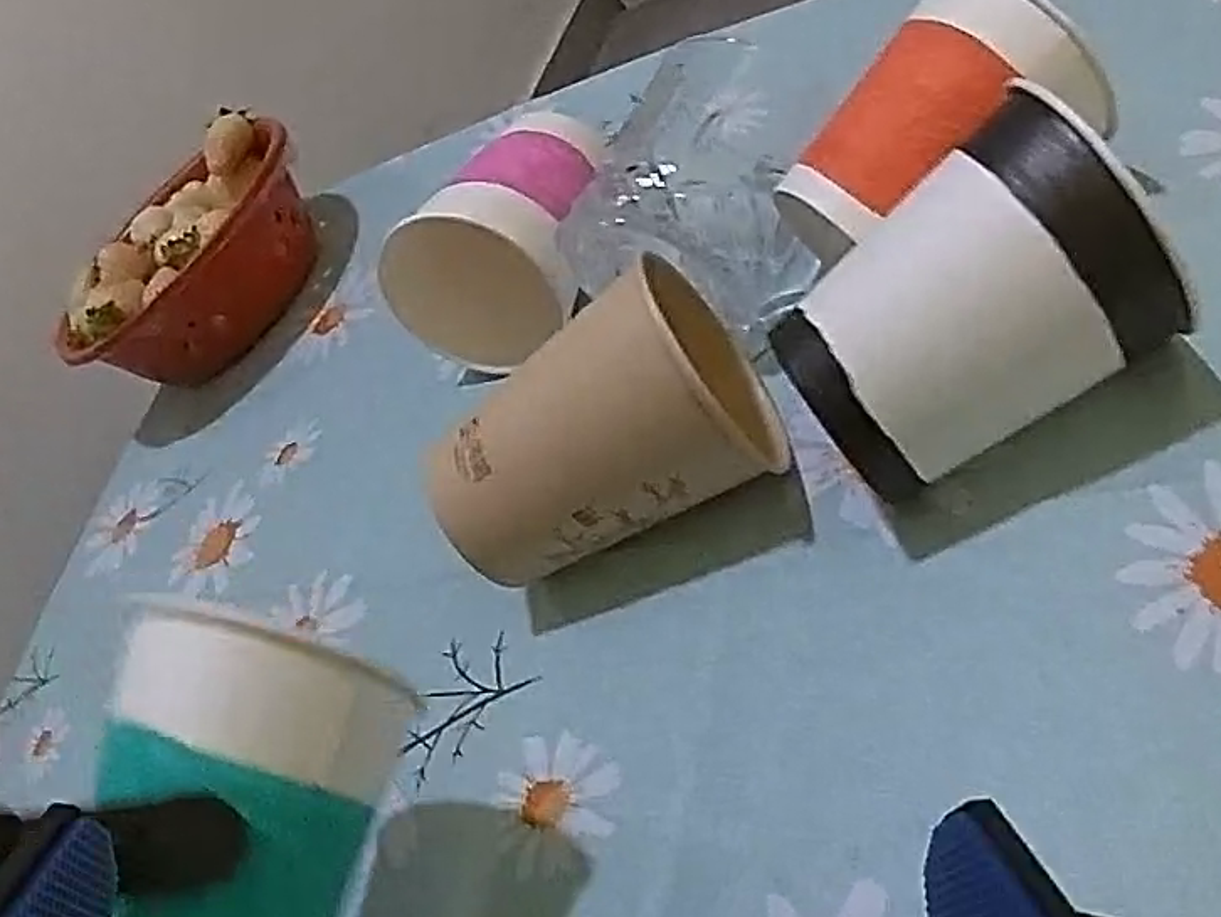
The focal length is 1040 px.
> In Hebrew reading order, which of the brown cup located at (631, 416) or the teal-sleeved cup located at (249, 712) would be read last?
the teal-sleeved cup
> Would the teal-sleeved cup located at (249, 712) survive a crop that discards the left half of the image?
no
